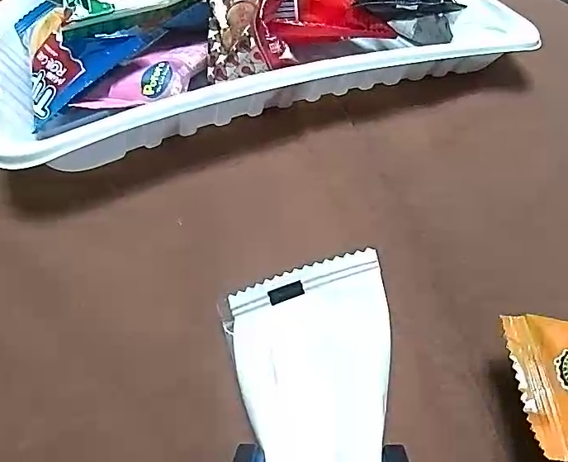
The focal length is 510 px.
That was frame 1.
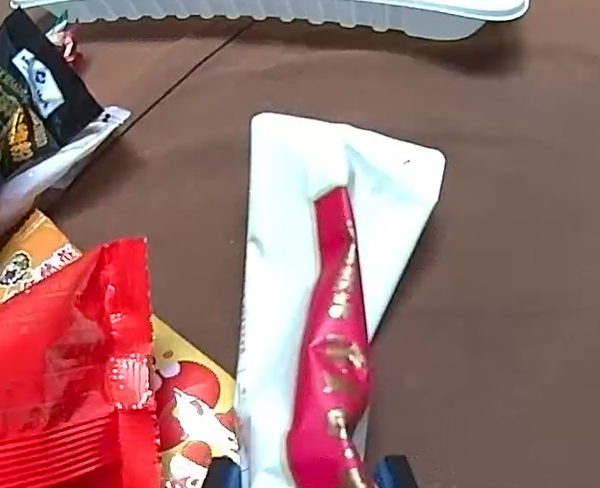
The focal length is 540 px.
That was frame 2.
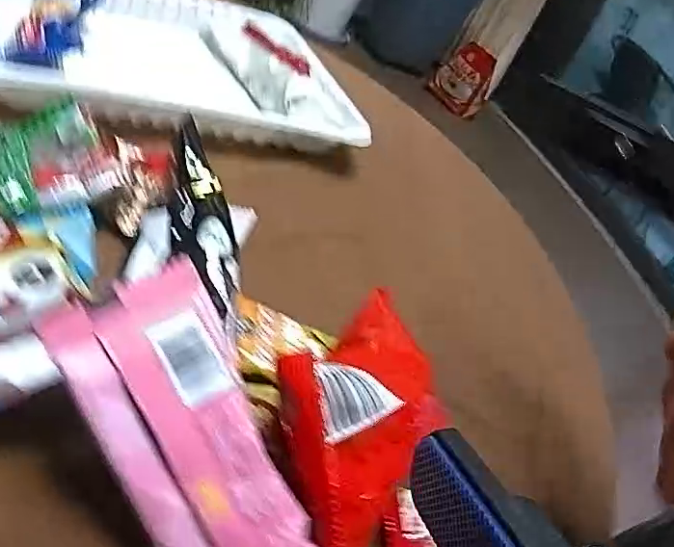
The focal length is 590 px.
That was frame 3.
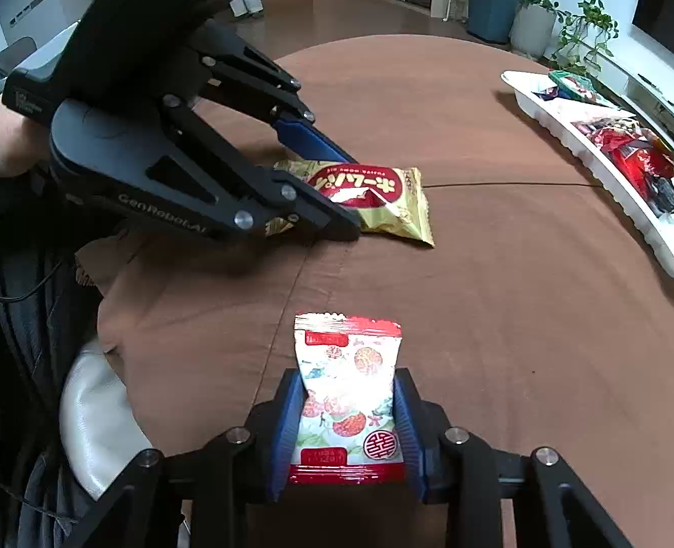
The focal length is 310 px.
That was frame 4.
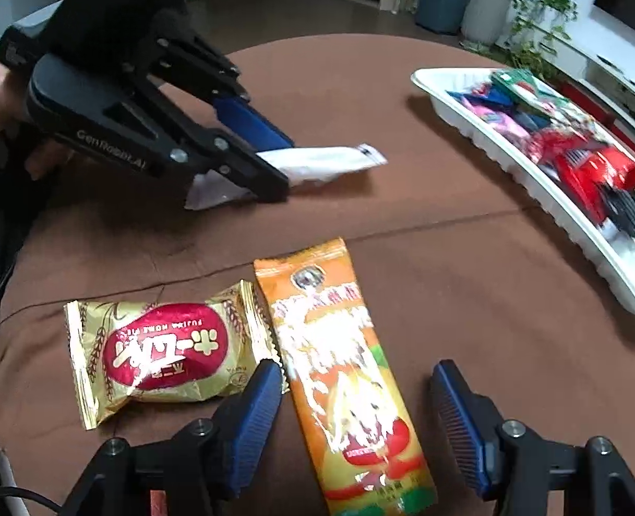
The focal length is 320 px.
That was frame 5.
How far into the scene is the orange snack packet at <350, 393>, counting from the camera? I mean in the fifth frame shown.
It's about 10.8 cm away.
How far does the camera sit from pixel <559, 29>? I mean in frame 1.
Close to 32.2 cm.
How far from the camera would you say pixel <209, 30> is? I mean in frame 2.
Maybe 23.6 cm.
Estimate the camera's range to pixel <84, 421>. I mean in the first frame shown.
I'd say 12.6 cm.
